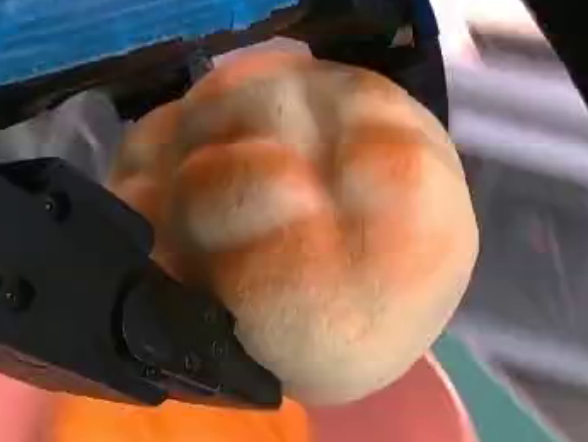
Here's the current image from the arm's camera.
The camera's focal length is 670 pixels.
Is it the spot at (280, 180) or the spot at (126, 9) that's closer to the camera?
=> spot at (126, 9)
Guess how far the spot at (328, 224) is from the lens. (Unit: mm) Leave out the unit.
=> 122
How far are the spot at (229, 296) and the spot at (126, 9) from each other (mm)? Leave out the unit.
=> 58
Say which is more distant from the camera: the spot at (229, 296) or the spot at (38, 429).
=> spot at (38, 429)
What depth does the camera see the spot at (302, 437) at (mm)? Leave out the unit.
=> 302
